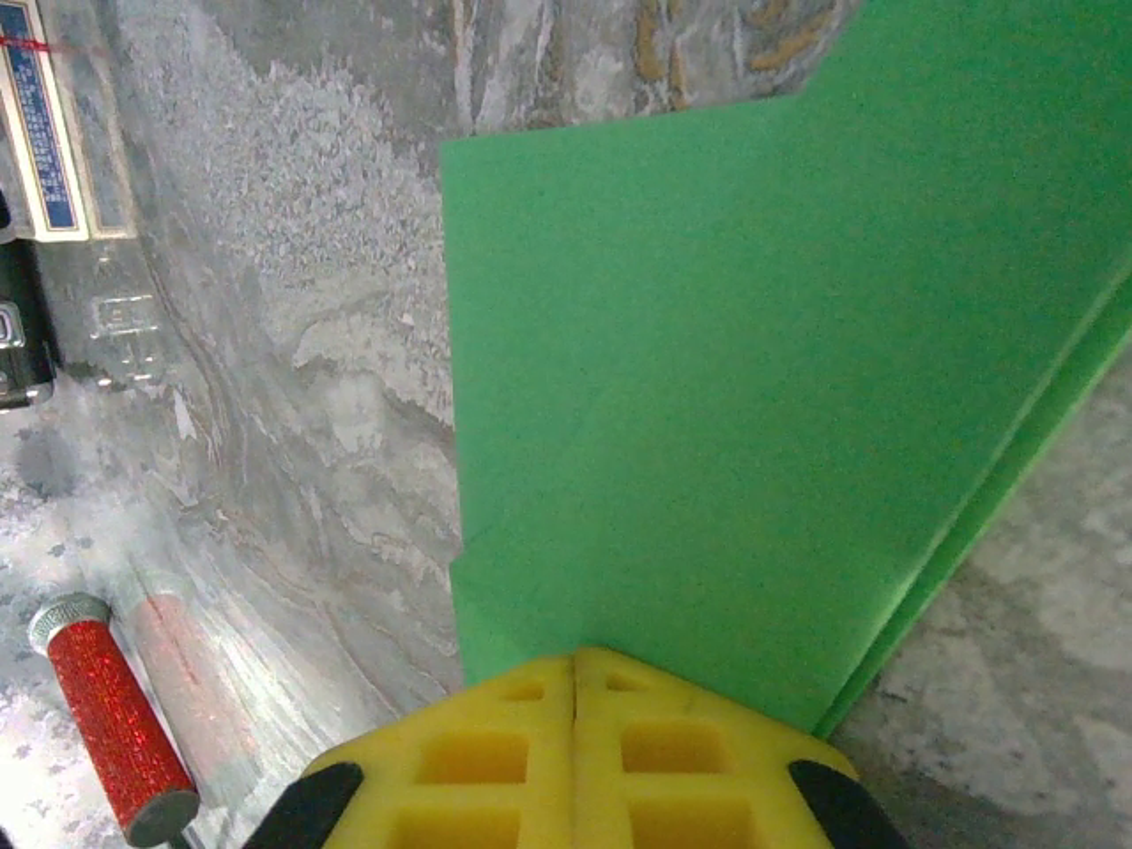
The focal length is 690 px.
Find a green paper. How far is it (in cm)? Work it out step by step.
Position in the image: (772, 340)
Edge pixels: (787, 99), (787, 720)
Span in pixels = 720 − 99 = 621 px
Actual span ≈ 5.8 cm
Distance from the camera = focal length × actual span ÷ span in pixels = 690 × 5.8 ÷ 621 = 6.4 cm
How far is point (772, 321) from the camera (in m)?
0.061
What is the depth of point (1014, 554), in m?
0.052
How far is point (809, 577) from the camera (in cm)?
6.4
